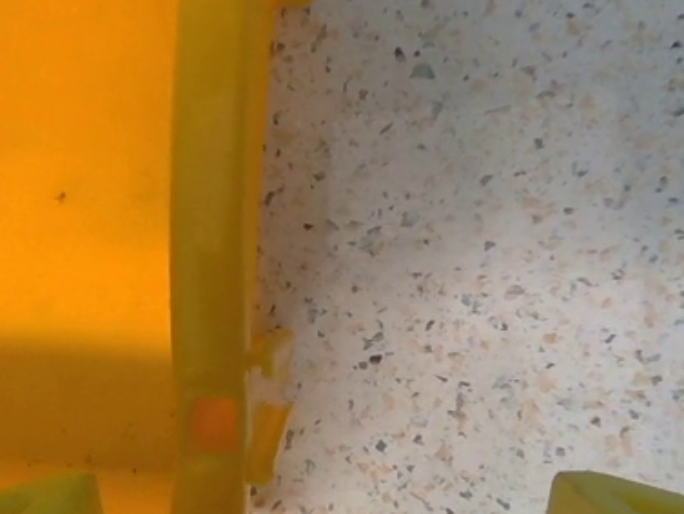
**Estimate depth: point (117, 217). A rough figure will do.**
7 inches

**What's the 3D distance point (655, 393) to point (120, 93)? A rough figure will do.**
6 inches

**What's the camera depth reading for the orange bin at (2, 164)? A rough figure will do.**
7 inches

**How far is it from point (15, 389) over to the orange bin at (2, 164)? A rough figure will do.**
2 inches

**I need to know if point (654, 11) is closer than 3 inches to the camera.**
No

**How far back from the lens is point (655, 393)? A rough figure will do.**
7 inches

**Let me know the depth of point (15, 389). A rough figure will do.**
7 inches

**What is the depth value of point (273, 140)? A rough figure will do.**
7 inches

